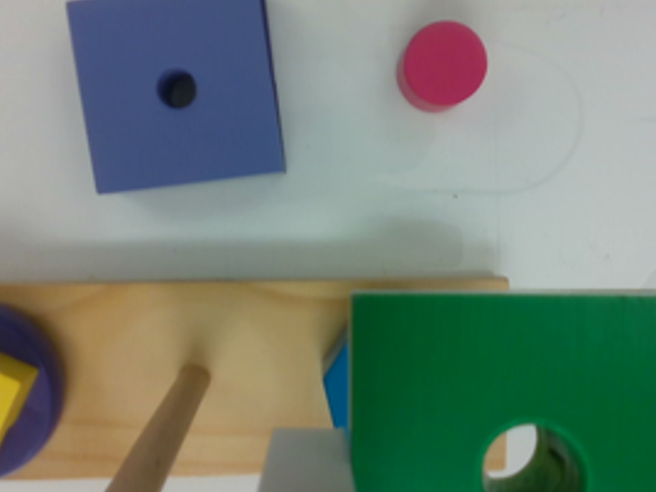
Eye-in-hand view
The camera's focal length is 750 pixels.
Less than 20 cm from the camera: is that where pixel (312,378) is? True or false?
false
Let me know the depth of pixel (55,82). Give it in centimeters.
33.7 cm
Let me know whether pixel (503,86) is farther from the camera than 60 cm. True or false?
false
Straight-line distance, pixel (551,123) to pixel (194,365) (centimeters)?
19.5 cm
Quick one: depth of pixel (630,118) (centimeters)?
34.5 cm
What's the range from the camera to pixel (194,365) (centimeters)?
33.1 cm
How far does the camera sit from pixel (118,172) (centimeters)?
31.4 cm
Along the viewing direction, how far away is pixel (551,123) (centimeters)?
34.4 cm
